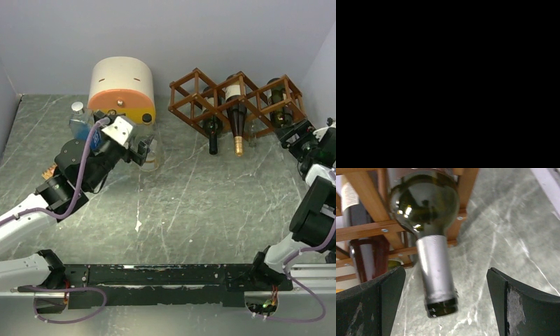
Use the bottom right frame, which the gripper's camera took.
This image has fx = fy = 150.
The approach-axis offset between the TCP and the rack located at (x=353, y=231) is 2.5 inches.
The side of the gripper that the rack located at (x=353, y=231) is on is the left.
